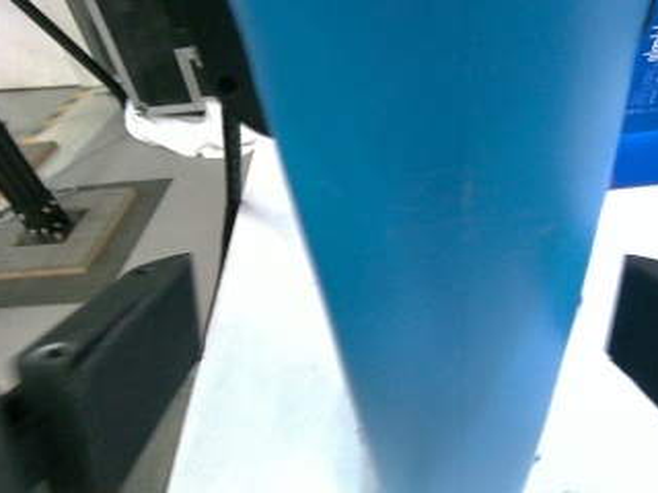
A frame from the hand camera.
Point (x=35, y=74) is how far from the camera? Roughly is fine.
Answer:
101 inches.
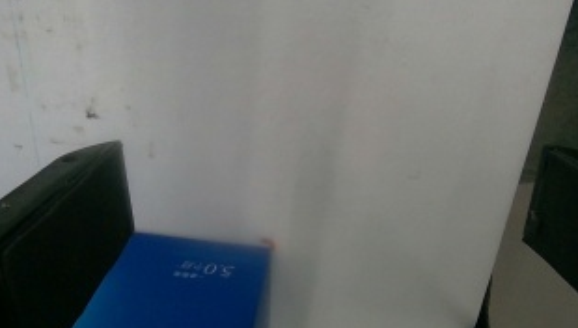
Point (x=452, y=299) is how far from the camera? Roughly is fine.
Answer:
11 inches.
